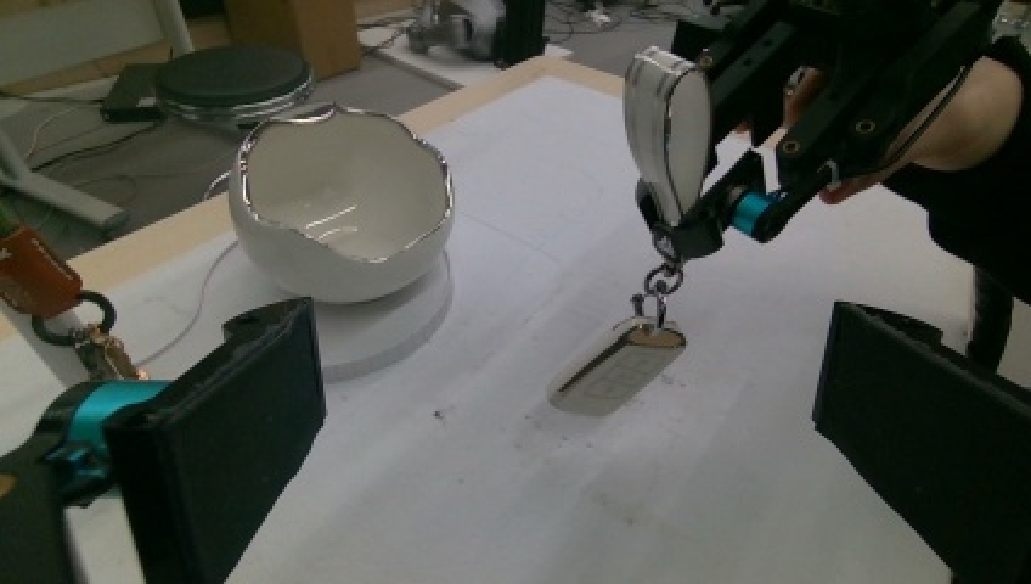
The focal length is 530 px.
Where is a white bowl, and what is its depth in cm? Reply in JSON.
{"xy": [341, 198], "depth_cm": 37.6}
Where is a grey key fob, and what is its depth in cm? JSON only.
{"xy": [638, 346], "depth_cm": 24.3}
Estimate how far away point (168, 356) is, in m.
0.31
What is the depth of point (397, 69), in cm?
237.5
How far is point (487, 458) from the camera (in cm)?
29.0
